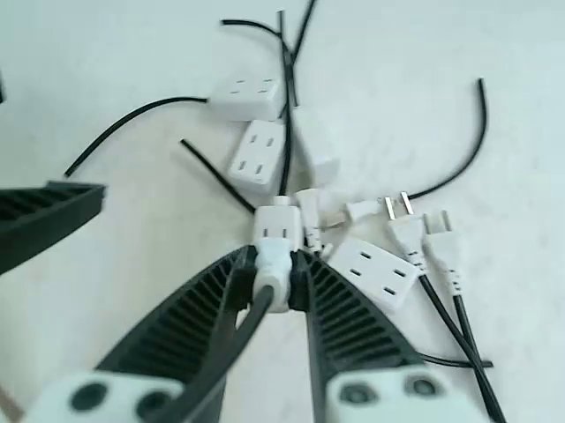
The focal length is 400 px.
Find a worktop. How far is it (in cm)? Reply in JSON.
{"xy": [107, 53], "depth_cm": 33.3}
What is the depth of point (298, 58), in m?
0.317
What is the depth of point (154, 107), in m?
0.309
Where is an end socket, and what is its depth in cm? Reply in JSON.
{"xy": [274, 221], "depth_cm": 24.5}
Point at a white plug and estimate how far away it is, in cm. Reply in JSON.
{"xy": [271, 275], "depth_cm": 11.8}
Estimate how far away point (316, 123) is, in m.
0.257
